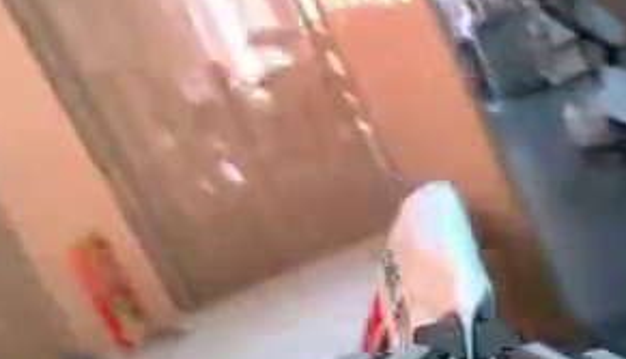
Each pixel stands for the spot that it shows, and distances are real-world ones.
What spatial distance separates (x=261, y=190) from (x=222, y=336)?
356 millimetres

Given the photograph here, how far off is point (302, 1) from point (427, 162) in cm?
37.4

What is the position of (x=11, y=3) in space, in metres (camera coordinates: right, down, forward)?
(-0.539, -0.323, 1.392)

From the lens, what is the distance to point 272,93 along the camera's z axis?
4.477 feet

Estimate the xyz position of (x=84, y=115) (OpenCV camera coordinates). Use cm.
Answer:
(-42.3, -12.4, 143.4)

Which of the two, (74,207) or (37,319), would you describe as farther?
(37,319)

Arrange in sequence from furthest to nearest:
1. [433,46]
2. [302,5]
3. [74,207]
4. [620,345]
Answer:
[74,207]
[302,5]
[433,46]
[620,345]

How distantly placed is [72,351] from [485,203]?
118.6 centimetres

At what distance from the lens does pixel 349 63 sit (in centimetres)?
128.3

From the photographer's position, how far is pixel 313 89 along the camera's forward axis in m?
1.342

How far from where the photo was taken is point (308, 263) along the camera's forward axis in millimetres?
1302

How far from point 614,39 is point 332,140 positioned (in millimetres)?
2826

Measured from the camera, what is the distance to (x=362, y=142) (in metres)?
1.345

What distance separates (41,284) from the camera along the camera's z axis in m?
1.841

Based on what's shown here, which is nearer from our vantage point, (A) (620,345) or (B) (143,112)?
(A) (620,345)

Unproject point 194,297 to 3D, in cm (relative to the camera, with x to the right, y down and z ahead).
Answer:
(-23.2, 24.1, 151.5)

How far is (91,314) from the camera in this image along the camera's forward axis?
177.9 cm

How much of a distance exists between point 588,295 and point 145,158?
5.417 ft

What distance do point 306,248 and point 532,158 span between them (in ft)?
10.473

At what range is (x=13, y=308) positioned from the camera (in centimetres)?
188.1

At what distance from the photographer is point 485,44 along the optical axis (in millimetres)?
5880

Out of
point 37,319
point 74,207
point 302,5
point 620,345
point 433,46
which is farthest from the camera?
point 37,319

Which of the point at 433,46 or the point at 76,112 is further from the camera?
the point at 76,112
